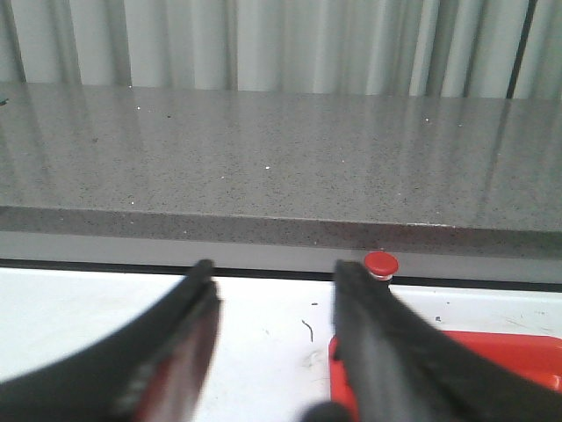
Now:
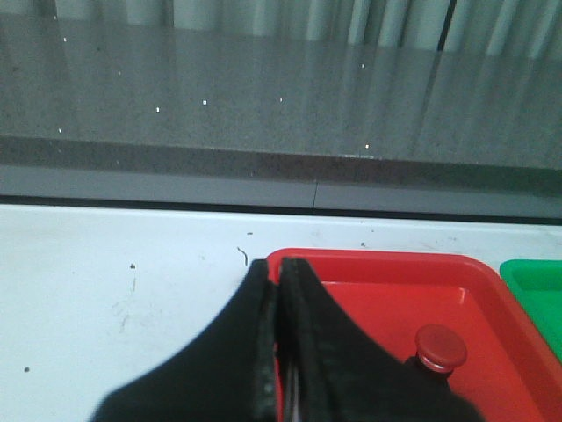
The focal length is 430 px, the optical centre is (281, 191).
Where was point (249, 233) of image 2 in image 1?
[314, 303]
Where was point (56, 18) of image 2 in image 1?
[131, 86]
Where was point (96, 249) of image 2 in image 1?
hidden
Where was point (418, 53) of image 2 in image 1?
[485, 102]
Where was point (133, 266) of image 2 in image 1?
hidden
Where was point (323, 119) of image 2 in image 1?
[388, 181]
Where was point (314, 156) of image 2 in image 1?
[381, 224]
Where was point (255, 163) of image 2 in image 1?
[318, 231]
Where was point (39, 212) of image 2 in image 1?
[112, 280]
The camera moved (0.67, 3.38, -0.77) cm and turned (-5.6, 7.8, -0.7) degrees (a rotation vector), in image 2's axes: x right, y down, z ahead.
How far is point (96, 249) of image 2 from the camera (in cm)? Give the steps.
In image 1: hidden, so can't triangulate
Depth ≈ 50.6 cm
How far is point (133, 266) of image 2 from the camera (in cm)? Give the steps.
In image 1: hidden, so can't triangulate
Depth ≈ 48.6 cm
